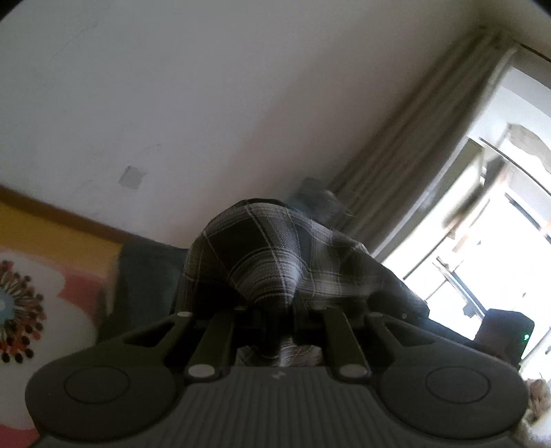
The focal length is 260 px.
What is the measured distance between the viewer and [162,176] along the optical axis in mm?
925

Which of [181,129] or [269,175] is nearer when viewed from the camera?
[181,129]

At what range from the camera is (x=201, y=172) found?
1.000m

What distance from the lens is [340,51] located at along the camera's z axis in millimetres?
859

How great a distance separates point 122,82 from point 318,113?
0.814m

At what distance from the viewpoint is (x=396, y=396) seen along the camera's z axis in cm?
5.0

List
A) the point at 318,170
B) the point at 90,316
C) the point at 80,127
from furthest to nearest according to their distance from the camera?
the point at 318,170 > the point at 80,127 > the point at 90,316

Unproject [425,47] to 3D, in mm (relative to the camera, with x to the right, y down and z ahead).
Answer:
(827, -1046, 958)

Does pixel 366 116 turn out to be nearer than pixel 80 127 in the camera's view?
No

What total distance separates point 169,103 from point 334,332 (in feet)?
2.994

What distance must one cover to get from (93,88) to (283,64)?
27.15 inches

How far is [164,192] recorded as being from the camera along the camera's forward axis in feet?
3.213

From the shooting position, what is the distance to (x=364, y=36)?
83.5 centimetres

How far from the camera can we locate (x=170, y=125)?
80.6cm

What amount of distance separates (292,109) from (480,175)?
148.9 cm

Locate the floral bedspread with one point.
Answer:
[31, 286]

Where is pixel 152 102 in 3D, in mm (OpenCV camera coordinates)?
(-422, -449, 711)

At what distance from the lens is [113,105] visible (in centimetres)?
64.3

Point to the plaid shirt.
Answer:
(272, 255)
